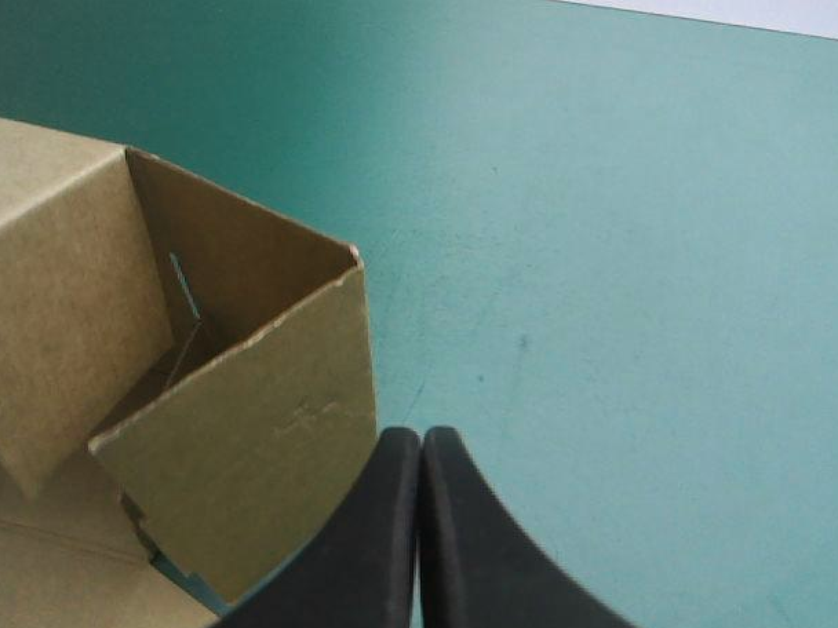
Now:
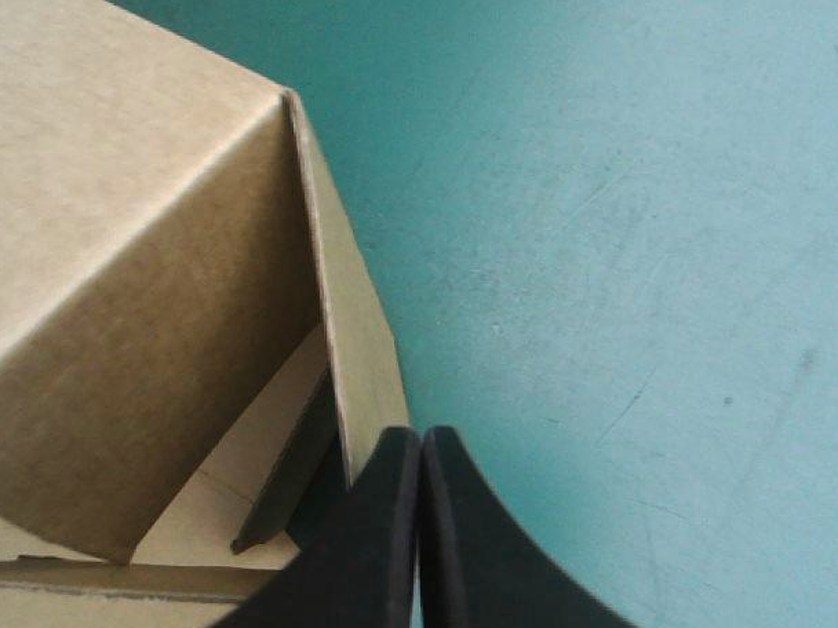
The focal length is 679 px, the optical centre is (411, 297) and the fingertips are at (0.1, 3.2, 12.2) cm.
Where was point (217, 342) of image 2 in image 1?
[94, 313]
